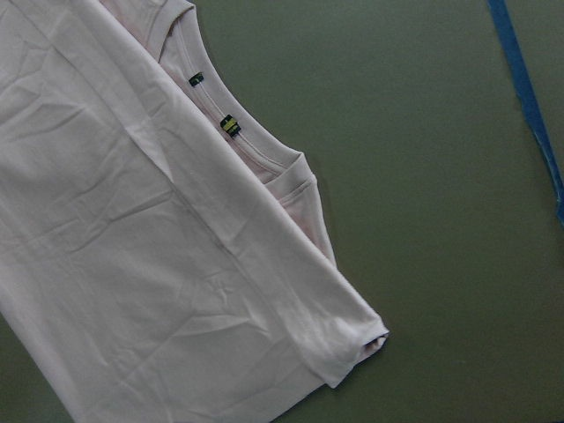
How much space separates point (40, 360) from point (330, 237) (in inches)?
12.50

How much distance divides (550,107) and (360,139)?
12.3cm

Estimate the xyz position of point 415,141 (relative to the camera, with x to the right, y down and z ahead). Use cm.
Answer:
(9.4, -4.9, 29.0)

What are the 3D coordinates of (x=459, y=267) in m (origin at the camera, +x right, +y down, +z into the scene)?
(0.124, 0.040, 0.287)

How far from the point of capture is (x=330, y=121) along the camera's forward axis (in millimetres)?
307

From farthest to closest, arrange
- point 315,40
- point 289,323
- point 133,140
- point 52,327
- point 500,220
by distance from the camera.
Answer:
point 52,327, point 133,140, point 289,323, point 315,40, point 500,220

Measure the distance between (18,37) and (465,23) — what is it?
15.64 inches

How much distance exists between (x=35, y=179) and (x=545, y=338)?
1.473ft

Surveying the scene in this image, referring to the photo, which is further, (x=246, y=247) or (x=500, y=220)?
(x=246, y=247)

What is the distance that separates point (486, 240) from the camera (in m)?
0.280

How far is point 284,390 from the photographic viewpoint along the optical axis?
0.332 m

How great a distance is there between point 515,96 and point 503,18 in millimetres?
52

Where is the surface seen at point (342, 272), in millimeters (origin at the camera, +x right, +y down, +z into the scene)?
(45, 48, 312)

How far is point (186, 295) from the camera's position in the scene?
0.352 meters

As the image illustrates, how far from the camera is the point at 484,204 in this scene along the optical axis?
27.9 centimetres

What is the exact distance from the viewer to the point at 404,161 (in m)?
0.293

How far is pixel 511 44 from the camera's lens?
0.268 meters

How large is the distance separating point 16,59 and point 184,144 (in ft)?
0.668

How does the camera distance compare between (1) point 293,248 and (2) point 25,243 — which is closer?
(1) point 293,248

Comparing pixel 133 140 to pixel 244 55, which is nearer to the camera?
pixel 244 55

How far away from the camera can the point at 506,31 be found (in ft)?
0.879

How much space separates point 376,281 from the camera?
0.305 m

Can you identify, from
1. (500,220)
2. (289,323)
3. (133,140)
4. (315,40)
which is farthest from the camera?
(133,140)
